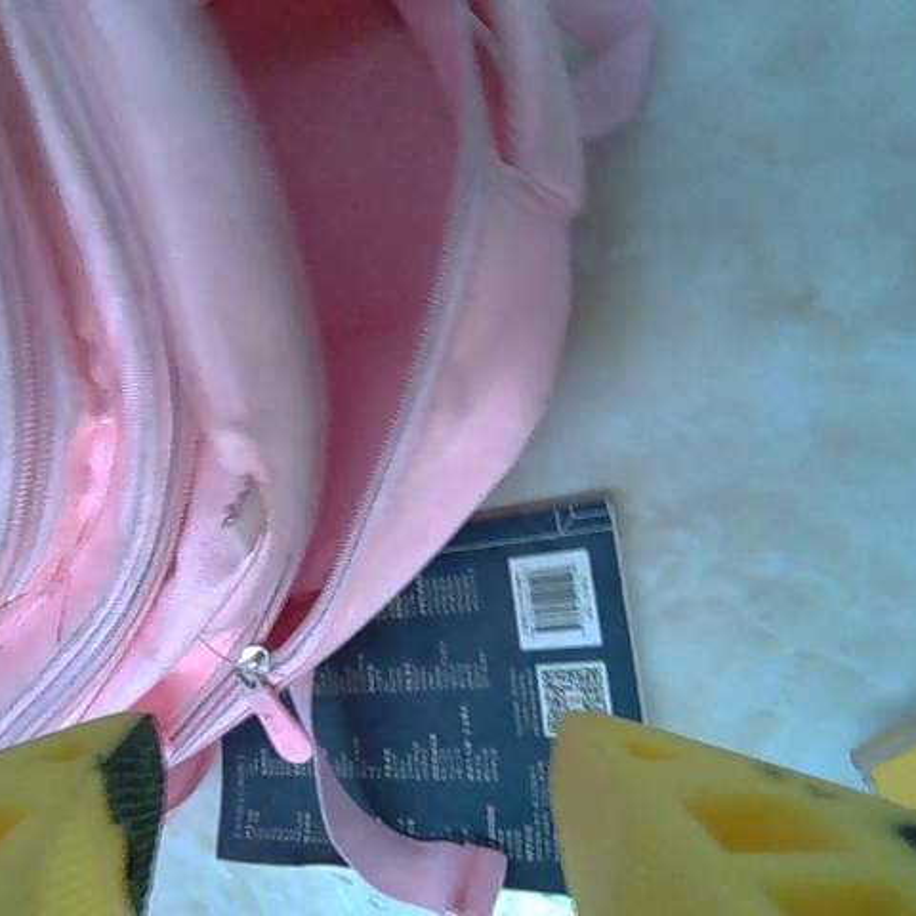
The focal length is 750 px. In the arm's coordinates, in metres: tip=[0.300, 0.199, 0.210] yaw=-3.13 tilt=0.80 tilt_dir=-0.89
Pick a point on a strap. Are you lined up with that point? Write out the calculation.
Strap: at (441, 876)
Spot straight below the gripper: (666, 629)
Gap right in the picture ≈ -0.079 m
Gap up in the picture ≈ -0.090 m
Picture right, in the arm's axes = (cos(yaw), sin(yaw)) = (cos(-3.13), sin(-3.13)) = (-1.000, -0.012)
Picture up, in the arm's axes = (-sin(yaw), cos(yaw)) = (0.012, -1.000)
Move = gap right * picture right + gap up * picture up = -0.079 * (-1.000, -0.012) + (-0.090) * (0.012, -1.000) = (0.078, 0.091) m
Target = tip + move = (0.300, 0.199) + (0.078, 0.091) = (0.378, 0.290) m
Distance to move = sqrt(0.078^2 + 0.091^2) = 0.120 m
Lined up (within 0.02 m)? 0.120 >= 0.02, so no
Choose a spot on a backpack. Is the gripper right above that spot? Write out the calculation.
Backpack: at (201, 281)
Spot straight below the gripper: (666, 629)
Gap right in the picture ≈ -0.112 m
Gap up in the picture ≈ 0.112 m
Picture right, in the arm's axes = (cos(yaw), sin(yaw)) = (cos(-3.13), sin(-3.13)) = (-1.000, -0.012)
Picture up, in the arm's axes = (-sin(yaw), cos(yaw)) = (0.012, -1.000)
Move = gap right * picture right + gap up * picture up = -0.112 * (-1.000, -0.012) + 0.112 * (0.012, -1.000) = (0.113, -0.111) m
Target = tip + move = (0.300, 0.199) + (0.113, -0.111) = (0.413, 0.088) m
Distance to move = sqrt(0.113^2 + (-0.111)^2) = 0.158 m
Lined up (within 0.02 m)? 0.158 >= 0.02, so no
